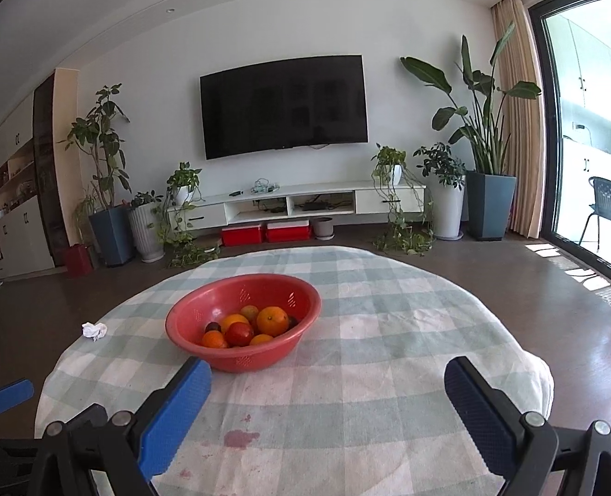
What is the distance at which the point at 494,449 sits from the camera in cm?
5.2

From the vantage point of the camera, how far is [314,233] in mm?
2273

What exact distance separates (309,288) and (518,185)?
248.5cm

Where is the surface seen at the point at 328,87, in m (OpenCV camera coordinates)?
(0.157, -1.283, 1.999)

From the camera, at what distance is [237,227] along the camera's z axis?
7.446 feet

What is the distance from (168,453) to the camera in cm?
6.2

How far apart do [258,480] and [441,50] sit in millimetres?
2819

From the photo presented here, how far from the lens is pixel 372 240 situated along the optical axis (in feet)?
6.82

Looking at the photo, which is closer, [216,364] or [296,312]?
[216,364]

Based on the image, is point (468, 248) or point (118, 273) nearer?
point (468, 248)

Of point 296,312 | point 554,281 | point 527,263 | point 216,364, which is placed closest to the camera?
point 216,364

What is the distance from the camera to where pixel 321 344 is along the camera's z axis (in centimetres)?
33.6

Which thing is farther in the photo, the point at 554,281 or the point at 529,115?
the point at 529,115

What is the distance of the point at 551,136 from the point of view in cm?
162.4

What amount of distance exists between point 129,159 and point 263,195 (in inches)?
59.18

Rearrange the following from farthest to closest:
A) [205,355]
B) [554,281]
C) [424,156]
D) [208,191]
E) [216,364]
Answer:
[208,191], [424,156], [554,281], [216,364], [205,355]

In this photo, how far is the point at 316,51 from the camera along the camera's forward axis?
6.364ft

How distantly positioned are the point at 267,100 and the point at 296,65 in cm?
37.7

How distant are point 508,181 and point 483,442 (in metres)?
2.28

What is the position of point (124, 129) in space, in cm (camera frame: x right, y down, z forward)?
(-177.6, -120.5, 220.0)

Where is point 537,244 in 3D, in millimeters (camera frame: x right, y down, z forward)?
(1897, -84, 1774)

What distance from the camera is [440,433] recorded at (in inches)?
7.38

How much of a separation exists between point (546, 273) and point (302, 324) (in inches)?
74.13
